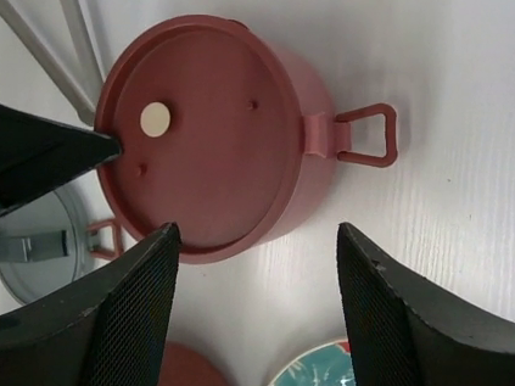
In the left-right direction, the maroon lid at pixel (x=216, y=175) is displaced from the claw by 1.0 inches to the left.
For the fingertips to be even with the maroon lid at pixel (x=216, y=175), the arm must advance 3.6 inches.
